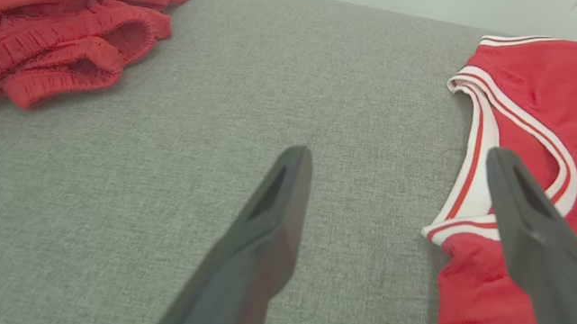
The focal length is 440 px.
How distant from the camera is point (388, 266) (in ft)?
0.637

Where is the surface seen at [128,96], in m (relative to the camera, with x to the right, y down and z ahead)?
(-0.095, -0.040, 0.287)

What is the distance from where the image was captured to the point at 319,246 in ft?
0.668

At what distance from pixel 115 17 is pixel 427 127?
0.705 feet

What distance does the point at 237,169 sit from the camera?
23.8 cm

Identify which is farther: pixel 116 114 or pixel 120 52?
pixel 120 52

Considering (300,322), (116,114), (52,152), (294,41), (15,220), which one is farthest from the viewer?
(294,41)

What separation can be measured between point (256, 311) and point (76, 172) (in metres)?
0.190

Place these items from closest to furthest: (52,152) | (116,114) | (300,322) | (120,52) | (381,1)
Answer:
(300,322) < (52,152) < (116,114) < (120,52) < (381,1)

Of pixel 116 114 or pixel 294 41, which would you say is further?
pixel 294 41

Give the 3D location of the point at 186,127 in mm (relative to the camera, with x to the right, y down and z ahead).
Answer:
(-56, -20, 263)

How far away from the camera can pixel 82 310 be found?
18.9 centimetres

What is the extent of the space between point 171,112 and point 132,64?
66 mm

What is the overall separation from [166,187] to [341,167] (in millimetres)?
88

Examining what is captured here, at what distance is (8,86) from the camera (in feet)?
0.881

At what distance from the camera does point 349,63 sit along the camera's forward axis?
12.59 inches

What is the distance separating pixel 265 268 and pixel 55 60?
242 mm

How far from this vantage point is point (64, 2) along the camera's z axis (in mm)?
296

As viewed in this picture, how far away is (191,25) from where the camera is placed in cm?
36.6

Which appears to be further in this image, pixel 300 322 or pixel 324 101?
pixel 324 101

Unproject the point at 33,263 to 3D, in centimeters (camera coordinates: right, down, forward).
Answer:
(-10.4, 4.2, 20.5)

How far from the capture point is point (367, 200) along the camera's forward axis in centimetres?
22.0

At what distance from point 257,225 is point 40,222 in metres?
0.168
